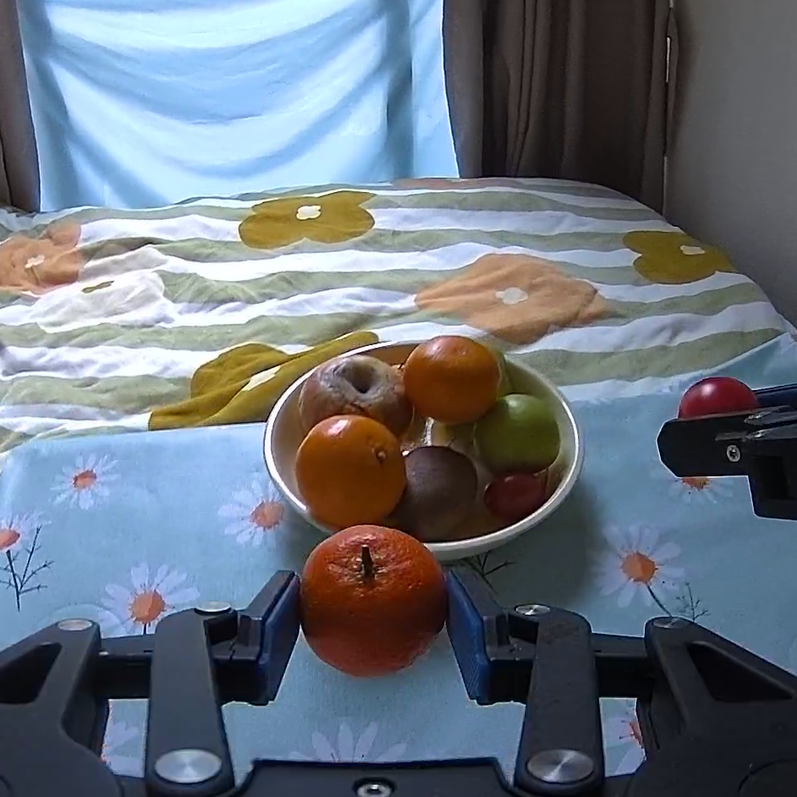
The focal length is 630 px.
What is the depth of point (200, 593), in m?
0.345
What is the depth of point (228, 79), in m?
1.386
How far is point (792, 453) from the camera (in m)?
0.109
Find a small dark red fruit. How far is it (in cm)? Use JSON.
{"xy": [711, 395], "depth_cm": 18.2}
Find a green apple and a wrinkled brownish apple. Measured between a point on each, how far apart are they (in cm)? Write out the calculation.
Green apple: at (518, 433), depth ≈ 36.6 cm
Wrinkled brownish apple: at (349, 384), depth ≈ 37.9 cm
Offset in the image plane ≈ 10.4 cm
Depth offset = 37.9 - 36.6 = 1.3 cm
Distance = √(offset in the image plane² + depth offset²) = √(10.4² + 1.3²) = 10.5 cm
